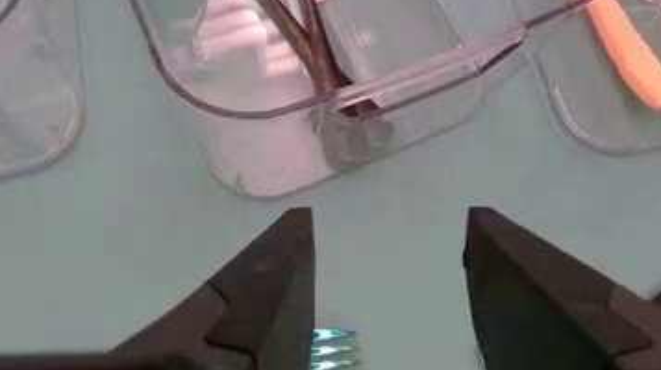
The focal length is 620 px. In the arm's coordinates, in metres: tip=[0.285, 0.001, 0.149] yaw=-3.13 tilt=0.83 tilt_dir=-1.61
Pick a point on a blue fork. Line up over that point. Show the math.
Blue fork: pixel (330, 357)
Spot straight below the gripper: (345, 359)
Error right in the image ~ -0.006 m
Error up in the image ~ 0.000 m
Image right, in the arm's axes = (cos(yaw), sin(yaw)) = (cos(-3.13), sin(-3.13)) = (-1.000, -0.012)
Image up, in the arm's axes = (-sin(yaw), cos(yaw)) = (0.012, -1.000)
Move = error right * image right + error up * image up = -0.006 * (-1.000, -0.012) + 0.000 * (0.012, -1.000) = (0.006, 0.000) m
New position = tip + move = (0.285, 0.001) + (0.006, 0.000) = (0.291, 0.001) m
Distance to move = sqrt(0.006**2 + 0.000**2) = 0.006 m
Lined up before the move (within 0.02 m)? 0.006 < 0.02, so yes
